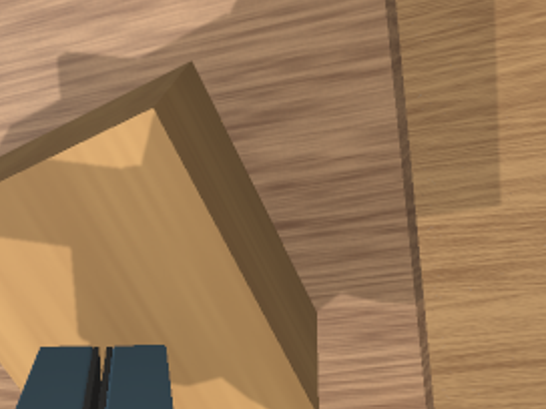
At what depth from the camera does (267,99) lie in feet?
0.39

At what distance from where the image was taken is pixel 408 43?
0.86 m

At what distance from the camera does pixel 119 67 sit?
0.384 ft

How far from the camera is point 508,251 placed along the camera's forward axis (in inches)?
38.47

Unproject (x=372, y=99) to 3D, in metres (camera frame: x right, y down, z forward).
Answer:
(0.018, -0.019, 0.118)

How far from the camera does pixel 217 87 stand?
0.387ft

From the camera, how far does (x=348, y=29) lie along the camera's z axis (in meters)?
0.11

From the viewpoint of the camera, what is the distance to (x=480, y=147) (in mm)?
912

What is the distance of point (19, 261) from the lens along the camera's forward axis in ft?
0.32

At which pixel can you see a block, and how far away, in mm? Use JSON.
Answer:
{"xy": [135, 259], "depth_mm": 96}
